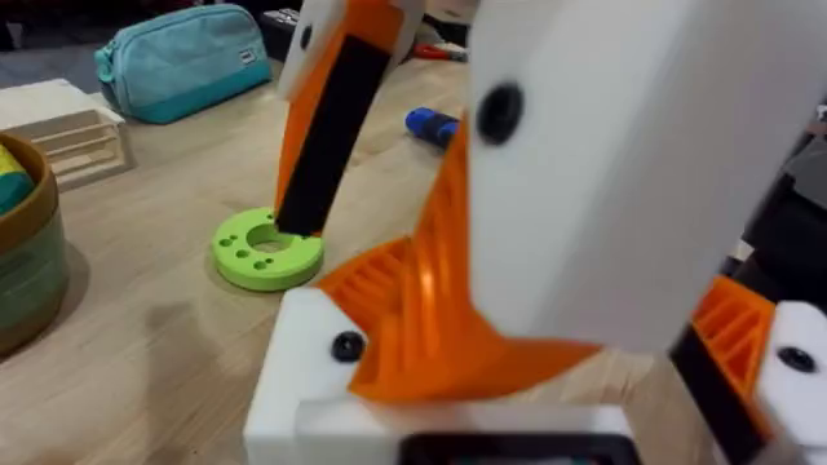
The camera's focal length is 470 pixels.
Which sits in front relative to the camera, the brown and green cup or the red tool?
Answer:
The brown and green cup
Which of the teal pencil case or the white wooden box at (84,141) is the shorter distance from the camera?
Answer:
The white wooden box
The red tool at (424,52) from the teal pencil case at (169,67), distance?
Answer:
48.1 cm
